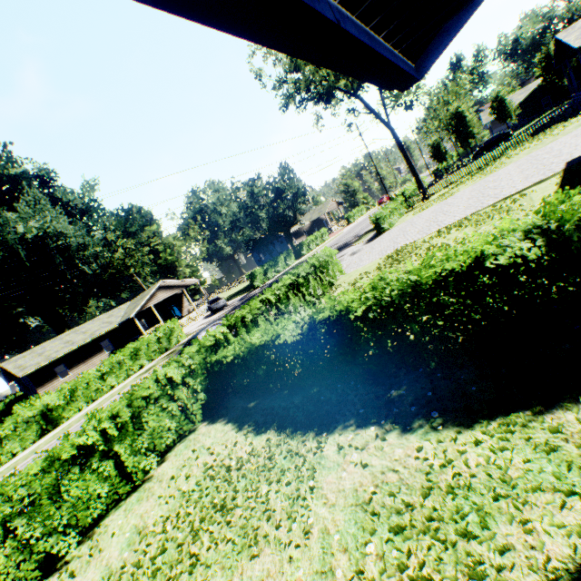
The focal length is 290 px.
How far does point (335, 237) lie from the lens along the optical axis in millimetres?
47250

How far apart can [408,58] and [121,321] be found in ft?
130

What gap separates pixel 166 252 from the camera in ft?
206

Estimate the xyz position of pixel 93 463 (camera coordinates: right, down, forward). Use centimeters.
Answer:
(-454, 400, 671)

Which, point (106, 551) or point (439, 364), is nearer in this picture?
point (439, 364)

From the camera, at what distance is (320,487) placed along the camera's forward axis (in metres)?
4.41

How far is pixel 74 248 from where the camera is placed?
4500cm

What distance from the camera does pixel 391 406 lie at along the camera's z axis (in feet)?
16.7

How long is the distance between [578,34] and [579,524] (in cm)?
3853

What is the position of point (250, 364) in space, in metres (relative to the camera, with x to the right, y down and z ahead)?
(-1.18, 2.16, 8.49)

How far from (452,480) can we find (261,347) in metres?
5.21

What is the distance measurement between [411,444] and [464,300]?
2.42m

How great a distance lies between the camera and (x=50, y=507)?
6.13 metres

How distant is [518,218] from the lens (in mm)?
9227

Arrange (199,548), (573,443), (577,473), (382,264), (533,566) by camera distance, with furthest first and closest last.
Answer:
(382,264) > (199,548) > (573,443) > (577,473) > (533,566)

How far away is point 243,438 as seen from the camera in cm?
683

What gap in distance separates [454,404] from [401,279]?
216cm

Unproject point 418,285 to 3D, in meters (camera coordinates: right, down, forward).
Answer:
(2.21, -0.09, 4.99)

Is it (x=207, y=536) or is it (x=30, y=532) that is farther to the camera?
(x=30, y=532)

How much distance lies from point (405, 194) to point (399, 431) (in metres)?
31.6

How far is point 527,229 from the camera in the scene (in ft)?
14.3

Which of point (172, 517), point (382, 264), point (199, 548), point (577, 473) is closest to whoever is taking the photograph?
point (577, 473)

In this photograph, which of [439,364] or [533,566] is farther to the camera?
[439,364]
